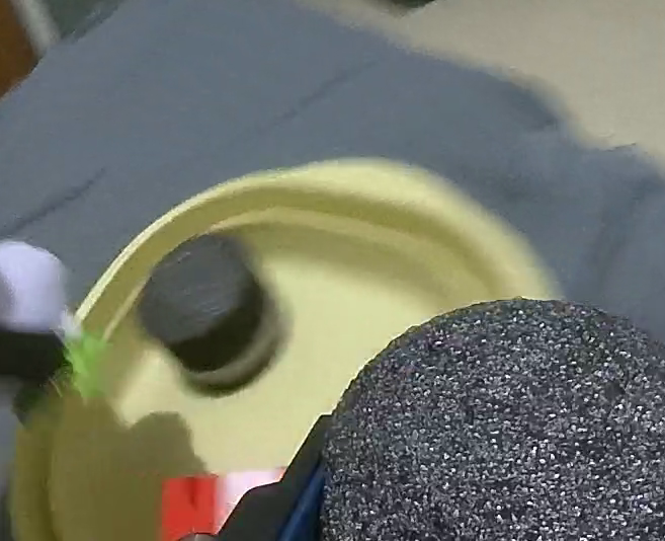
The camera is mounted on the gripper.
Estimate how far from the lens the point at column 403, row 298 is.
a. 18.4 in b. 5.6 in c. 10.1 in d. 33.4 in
c. 10.1 in
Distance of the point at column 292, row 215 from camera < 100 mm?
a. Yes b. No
b. No
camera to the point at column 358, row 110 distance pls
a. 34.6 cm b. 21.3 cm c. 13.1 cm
a. 34.6 cm
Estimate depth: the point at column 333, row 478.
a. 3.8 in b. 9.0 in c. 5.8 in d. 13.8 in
a. 3.8 in
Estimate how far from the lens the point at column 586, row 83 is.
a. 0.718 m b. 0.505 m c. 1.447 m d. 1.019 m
d. 1.019 m
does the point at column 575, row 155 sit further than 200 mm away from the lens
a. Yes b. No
a. Yes
